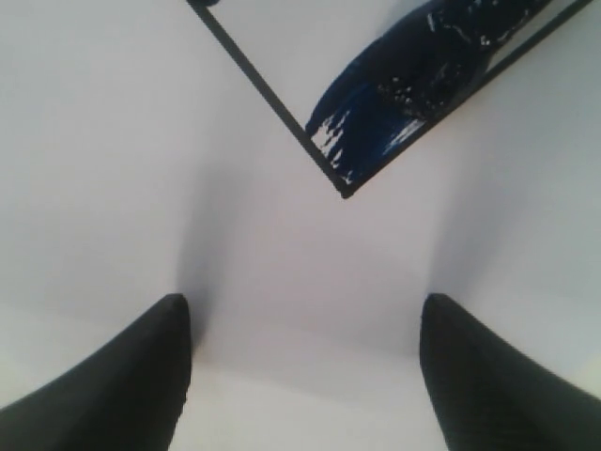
Let me know the depth of pixel [478, 265]. (Unit: cm)
=> About 12.7cm
Looking at this photo, what's the depth of the drawn square at pixel [404, 94] in cm?
=> About 11.7cm
Would you say pixel [56, 279] lies more than 30cm from where the camera is? Yes or no?
=> No
I'd like the distance from the camera to pixel [210, 280]. (Unit: cm)
=> About 13.1cm
Could you estimate how far pixel [246, 30] is from the camera in cm?
=> About 12.4cm
Please report the distance between the lens and pixel [260, 346]. (Unit: cm)
=> About 13.2cm
How far is pixel [393, 162] from where the picture was taken in cm?
=> About 12.6cm
